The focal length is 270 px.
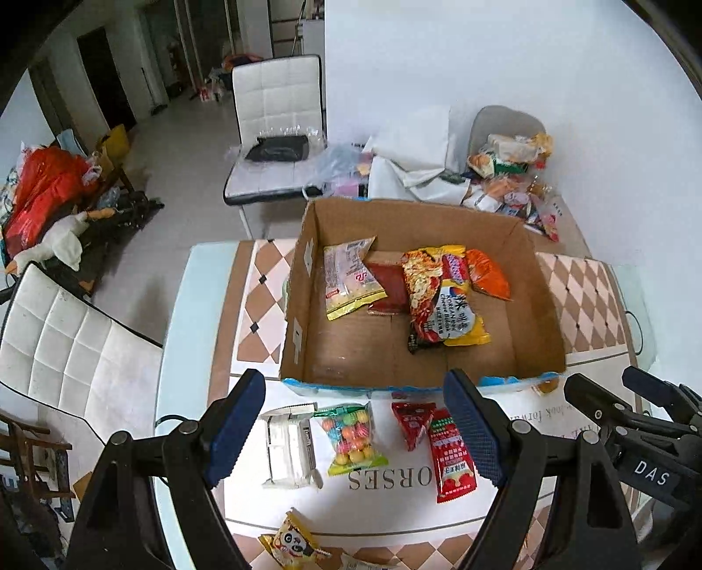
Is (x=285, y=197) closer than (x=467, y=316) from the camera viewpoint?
No

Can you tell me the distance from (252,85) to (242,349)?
1.085 m

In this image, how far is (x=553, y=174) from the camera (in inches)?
32.54

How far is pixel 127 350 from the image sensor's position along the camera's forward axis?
0.597 m

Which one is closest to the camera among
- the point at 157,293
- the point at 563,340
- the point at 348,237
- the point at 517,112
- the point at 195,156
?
the point at 563,340

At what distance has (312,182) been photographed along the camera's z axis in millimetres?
871

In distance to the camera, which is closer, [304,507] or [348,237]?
[304,507]

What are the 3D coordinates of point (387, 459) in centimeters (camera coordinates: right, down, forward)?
(3.8, 18.9, 27.5)

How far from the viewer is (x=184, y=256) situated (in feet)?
4.063

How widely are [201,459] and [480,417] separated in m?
0.092

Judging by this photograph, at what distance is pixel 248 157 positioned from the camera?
0.938 metres

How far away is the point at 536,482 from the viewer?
0.047 metres

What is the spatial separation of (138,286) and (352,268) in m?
1.451

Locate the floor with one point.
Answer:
(175, 145)

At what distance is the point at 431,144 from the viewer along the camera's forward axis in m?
0.827

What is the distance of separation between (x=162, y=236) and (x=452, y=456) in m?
1.747

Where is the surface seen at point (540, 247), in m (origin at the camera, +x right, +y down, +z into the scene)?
(0.654, -0.178, 0.776)

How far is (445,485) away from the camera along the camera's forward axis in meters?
0.263

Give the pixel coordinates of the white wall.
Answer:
[482,53]
